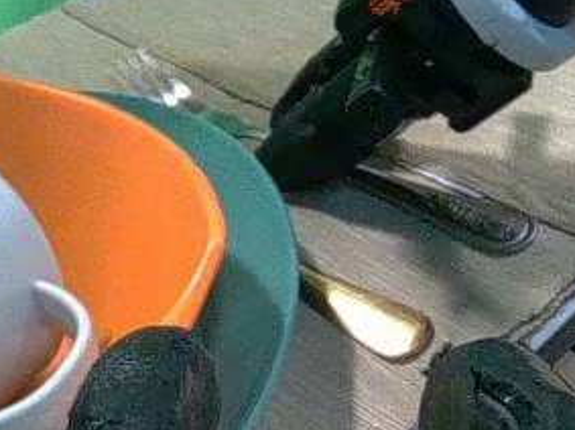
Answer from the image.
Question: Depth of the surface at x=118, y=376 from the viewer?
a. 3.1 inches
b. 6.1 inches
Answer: a

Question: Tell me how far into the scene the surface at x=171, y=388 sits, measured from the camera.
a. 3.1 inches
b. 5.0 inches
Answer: a

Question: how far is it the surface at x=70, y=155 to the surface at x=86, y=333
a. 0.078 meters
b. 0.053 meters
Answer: a

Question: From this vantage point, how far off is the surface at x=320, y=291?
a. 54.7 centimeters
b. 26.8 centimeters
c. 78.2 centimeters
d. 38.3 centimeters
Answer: b

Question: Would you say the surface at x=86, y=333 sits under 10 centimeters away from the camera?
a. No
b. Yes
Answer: a

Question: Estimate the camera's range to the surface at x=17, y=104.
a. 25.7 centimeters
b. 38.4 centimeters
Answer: a

